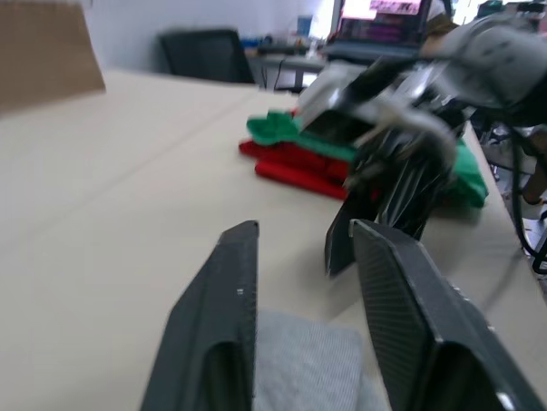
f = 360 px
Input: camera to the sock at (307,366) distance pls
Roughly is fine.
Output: 17cm.
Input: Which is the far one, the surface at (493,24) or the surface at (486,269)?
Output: Probably the surface at (486,269).
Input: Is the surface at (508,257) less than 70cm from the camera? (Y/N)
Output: Y
